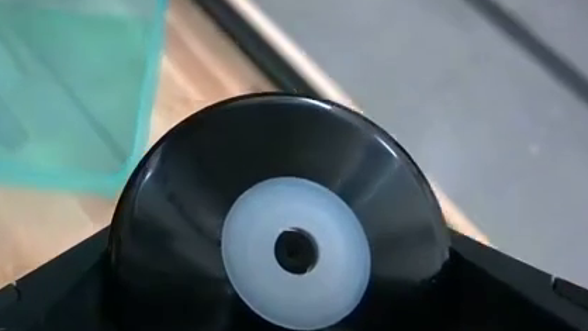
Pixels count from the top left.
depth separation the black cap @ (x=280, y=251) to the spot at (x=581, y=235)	49.6 inches
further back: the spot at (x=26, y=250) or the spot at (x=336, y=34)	the spot at (x=336, y=34)
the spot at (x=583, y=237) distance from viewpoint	52.9 inches
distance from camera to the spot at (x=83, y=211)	13.1 inches
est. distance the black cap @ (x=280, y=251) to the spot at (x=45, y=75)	14.3 inches
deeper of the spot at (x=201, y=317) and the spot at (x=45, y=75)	the spot at (x=45, y=75)
